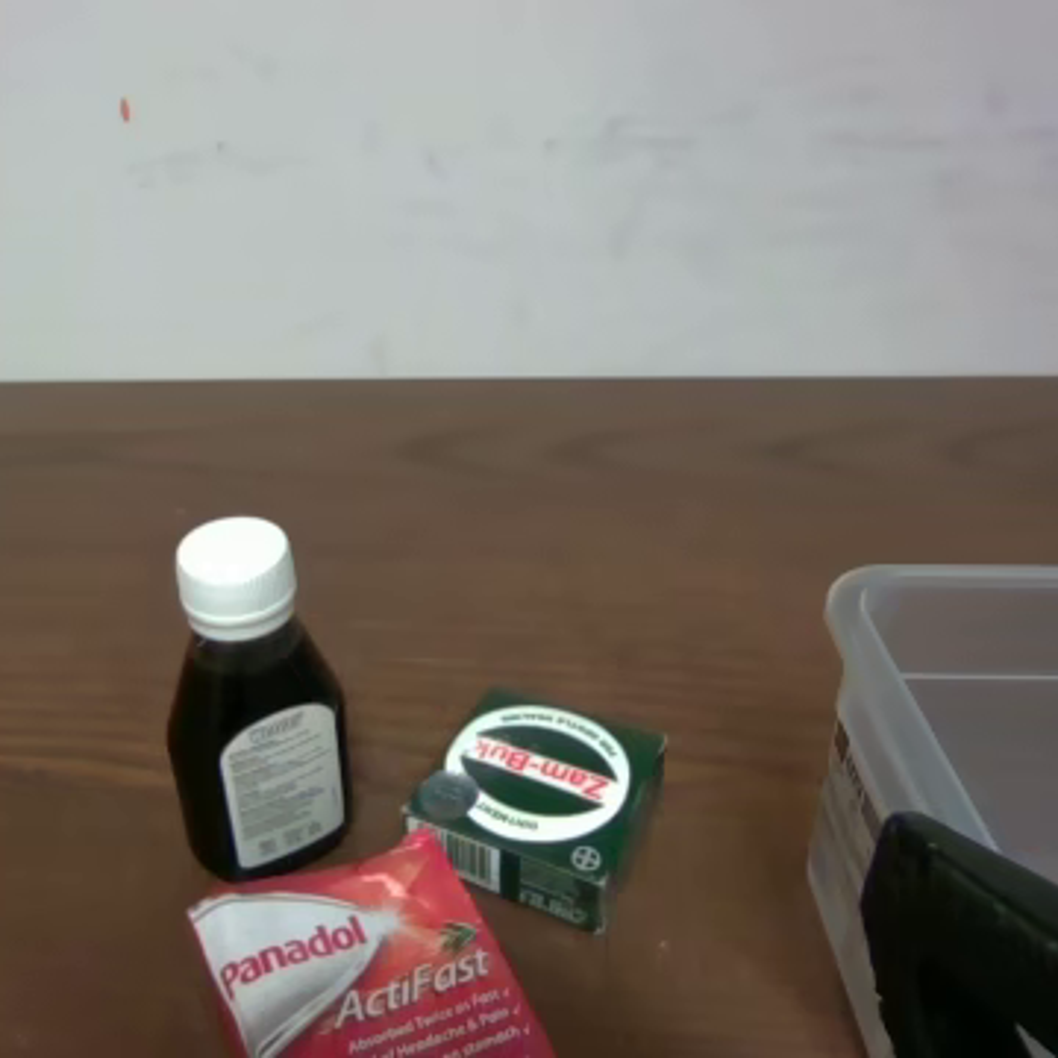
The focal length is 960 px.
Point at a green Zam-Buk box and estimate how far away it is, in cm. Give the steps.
Position in the image: (536, 797)
Edge pixels: (444, 762), (639, 838)
Size in the image = √((639 − 444)² + (838 − 762)²) = 209 px
Physical size ≈ 6.1 cm
Depth = focal length × physical size ÷ size in the image = 960 × 6.1 ÷ 209 = 28.0 cm
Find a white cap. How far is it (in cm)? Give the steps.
Position in the image: (236, 571)
Edge pixels: (236, 518), (236, 639)
Size in the image = 639 − 518 = 121 px
Physical size ≈ 3.3 cm
Depth = focal length × physical size ÷ size in the image = 960 × 3.3 ÷ 121 = 26.2 cm
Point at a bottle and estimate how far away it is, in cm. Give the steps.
Position in the image: (254, 724)
Edge pixels: (174, 703), (339, 693)
Size in the image = √((339 − 174)² + (703 − 693)²) = 165 px
Physical size ≈ 4.6 cm
Depth = focal length × physical size ÷ size in the image = 960 × 4.6 ÷ 165 = 26.8 cm
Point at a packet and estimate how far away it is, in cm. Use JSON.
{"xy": [360, 968], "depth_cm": 22.7}
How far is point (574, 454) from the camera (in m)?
0.520
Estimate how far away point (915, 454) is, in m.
0.510
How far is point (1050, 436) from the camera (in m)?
0.520
